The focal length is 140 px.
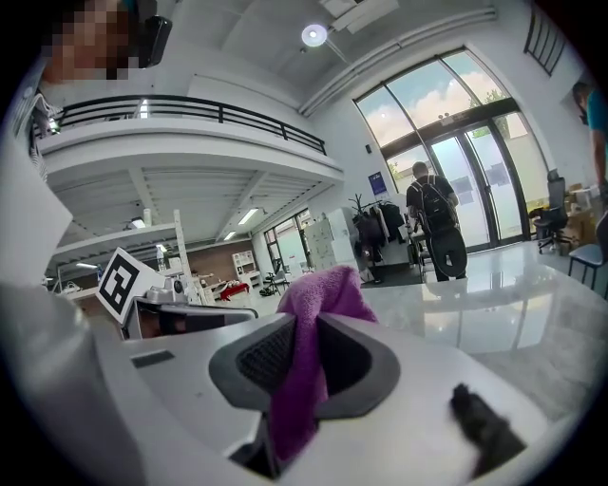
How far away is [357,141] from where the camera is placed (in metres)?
2.889

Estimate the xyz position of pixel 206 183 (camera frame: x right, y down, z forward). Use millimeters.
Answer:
(-1881, -1113, 2226)

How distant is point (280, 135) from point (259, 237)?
3715 millimetres

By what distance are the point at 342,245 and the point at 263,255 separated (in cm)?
327.4

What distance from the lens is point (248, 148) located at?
1686mm

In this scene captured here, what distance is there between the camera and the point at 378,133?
2710 mm

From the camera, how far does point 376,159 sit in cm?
271.1

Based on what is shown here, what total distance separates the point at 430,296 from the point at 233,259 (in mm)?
5820

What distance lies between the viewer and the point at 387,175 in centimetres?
264.0

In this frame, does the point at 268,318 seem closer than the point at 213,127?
Yes

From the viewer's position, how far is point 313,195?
398.4cm

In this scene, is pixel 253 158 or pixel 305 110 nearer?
pixel 253 158

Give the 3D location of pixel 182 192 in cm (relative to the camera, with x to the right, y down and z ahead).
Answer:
(-236.0, -97.0, 211.3)

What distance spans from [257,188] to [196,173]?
1402 millimetres

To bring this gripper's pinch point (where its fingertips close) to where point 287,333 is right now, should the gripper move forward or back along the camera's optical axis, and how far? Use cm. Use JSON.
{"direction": "back", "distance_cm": 2.1}

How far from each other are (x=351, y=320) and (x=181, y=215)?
4.286 m

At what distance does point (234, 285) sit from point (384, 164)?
473.8 centimetres

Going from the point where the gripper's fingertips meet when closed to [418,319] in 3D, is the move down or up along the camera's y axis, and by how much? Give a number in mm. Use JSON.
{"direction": "down", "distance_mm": 175}

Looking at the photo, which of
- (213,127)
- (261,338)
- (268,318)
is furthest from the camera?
(213,127)

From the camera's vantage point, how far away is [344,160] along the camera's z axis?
3212 millimetres

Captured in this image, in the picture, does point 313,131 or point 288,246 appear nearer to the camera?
point 313,131

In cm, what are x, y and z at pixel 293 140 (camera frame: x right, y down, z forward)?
(-32.5, -226.3, 272.3)

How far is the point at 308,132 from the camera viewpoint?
328.3 cm

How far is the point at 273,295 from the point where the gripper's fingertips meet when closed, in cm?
487.3

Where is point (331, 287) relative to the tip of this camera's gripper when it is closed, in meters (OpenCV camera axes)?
(0.026, -0.017, 0.007)

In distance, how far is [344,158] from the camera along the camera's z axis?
10.481 feet

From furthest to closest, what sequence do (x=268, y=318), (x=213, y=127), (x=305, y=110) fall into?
(x=305, y=110), (x=213, y=127), (x=268, y=318)
